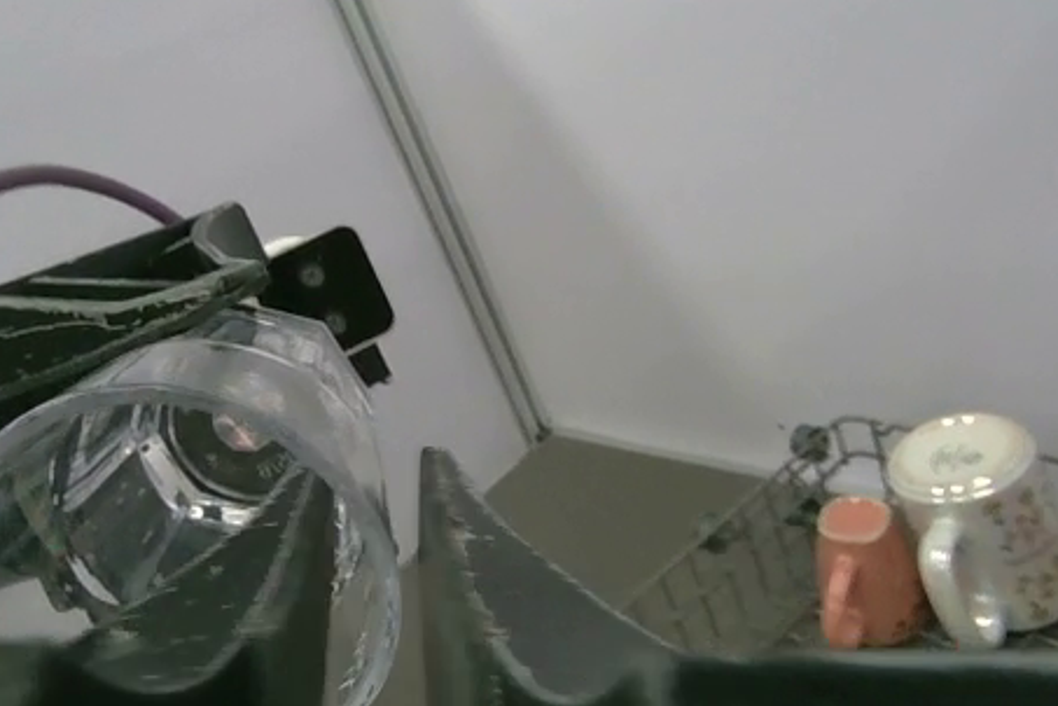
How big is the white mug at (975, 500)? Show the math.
Real size ≈ 14.2 cm
Edges: (941, 418), (1029, 630)
Apparent size = √((1029 - 941)² + (630 - 418)²) = 230 px
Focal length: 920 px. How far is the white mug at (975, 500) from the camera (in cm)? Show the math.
Depth = focal length × real size / apparent size = 920 × 14.2 / 230 = 56.8 cm
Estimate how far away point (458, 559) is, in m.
0.10
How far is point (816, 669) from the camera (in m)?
0.03
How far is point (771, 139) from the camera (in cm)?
69.0
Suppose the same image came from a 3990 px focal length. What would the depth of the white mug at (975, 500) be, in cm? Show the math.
Depth = focal length × real size / apparent size = 3990 × 14.2 / 230 = 246.3 cm
